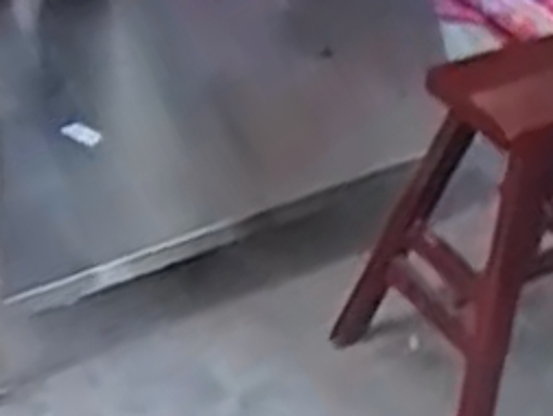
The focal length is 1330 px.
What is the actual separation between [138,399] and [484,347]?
0.469 meters

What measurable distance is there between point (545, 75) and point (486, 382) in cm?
43.2

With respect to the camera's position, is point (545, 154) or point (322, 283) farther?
point (322, 283)

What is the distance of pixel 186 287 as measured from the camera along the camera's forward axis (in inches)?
76.01

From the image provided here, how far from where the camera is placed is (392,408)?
185.5 cm

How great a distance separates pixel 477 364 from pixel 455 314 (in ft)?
0.247

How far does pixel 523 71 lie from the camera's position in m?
1.623

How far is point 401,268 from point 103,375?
43.8 cm

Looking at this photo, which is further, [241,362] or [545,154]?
[241,362]

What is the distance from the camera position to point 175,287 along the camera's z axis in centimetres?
192.4

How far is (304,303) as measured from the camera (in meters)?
1.955

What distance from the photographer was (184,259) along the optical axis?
193.1 cm

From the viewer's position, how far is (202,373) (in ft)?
6.103

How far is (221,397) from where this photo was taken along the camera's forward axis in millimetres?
1830

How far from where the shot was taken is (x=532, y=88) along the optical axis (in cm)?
159.4

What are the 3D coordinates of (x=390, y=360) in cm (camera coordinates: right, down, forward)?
(16.6, 22.1, 193.7)

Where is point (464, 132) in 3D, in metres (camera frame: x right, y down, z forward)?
(0.232, -0.093, 1.633)

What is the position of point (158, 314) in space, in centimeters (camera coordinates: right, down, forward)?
(-16.8, 15.1, 191.0)

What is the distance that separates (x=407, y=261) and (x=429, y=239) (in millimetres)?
136

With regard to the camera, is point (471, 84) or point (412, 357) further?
point (412, 357)

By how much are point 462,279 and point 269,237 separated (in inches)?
13.18
